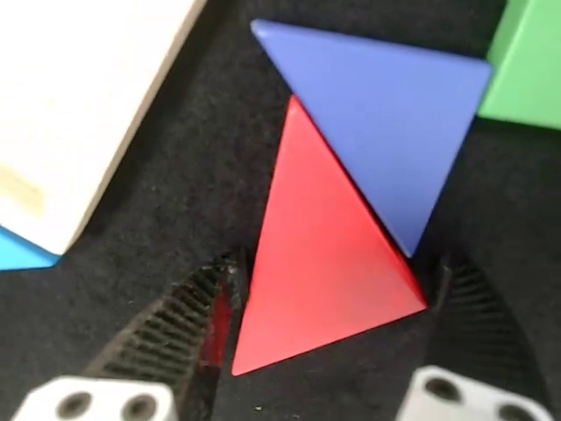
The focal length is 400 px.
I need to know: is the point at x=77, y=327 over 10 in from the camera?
No.
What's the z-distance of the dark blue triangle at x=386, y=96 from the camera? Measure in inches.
3.3 in.
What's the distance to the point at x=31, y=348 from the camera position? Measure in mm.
146 mm.
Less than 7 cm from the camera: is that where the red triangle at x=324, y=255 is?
No.
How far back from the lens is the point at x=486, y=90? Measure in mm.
82 mm.
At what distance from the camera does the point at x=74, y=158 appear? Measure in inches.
4.0 in.
